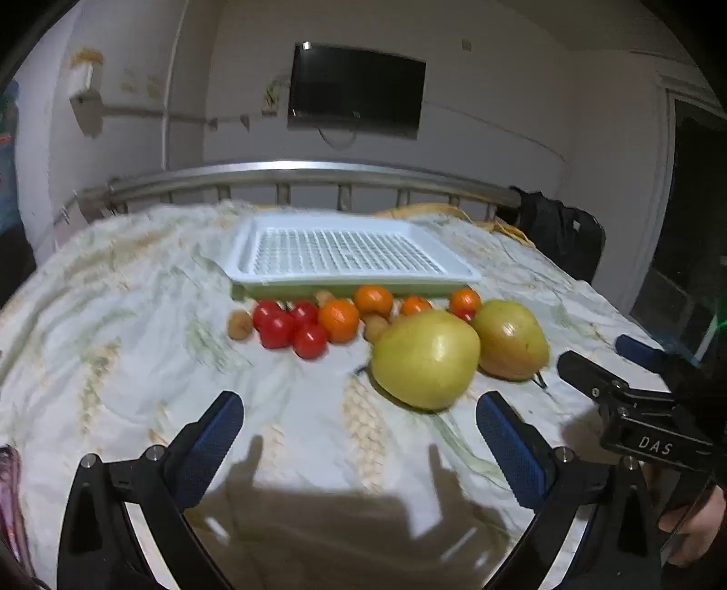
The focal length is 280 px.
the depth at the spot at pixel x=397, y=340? About 18.4 cm
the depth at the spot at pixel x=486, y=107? About 134.5 cm
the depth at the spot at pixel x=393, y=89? About 117.4 cm
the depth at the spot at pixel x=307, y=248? About 40.8 cm
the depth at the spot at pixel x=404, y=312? About 27.2 cm
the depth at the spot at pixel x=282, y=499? About 12.3 cm
